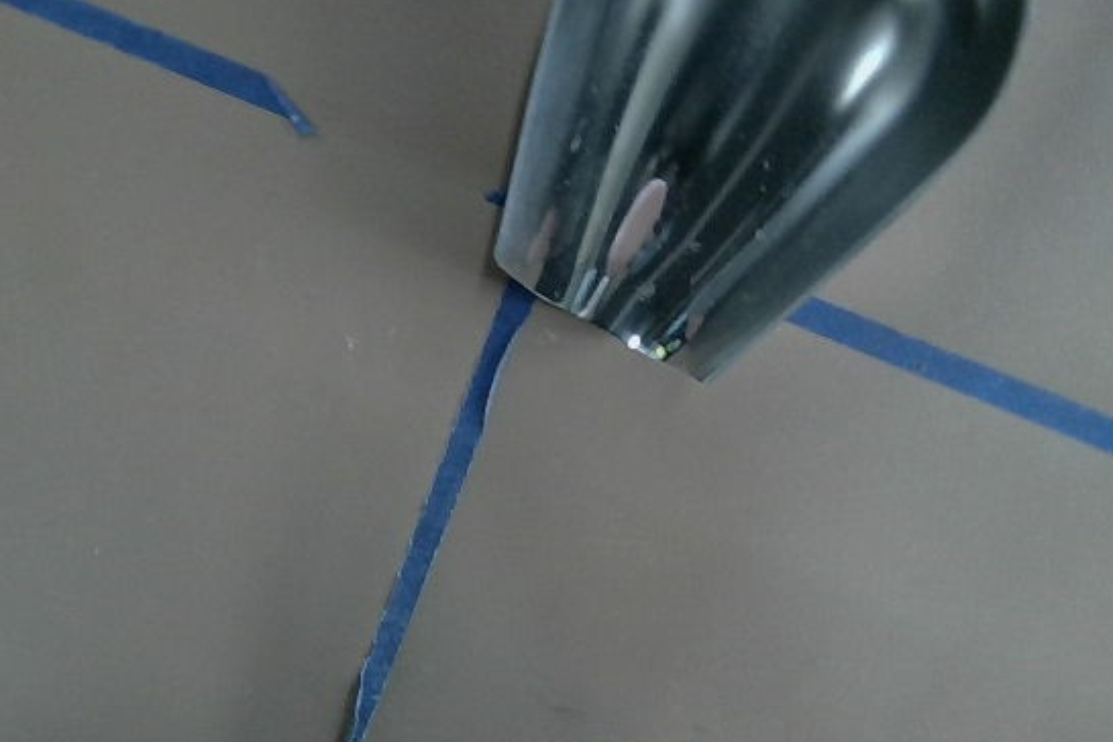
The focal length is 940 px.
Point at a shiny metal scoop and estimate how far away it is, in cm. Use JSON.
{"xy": [759, 74], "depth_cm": 22.6}
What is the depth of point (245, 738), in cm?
38.1
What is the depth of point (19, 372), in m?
0.330
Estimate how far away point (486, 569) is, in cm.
32.7
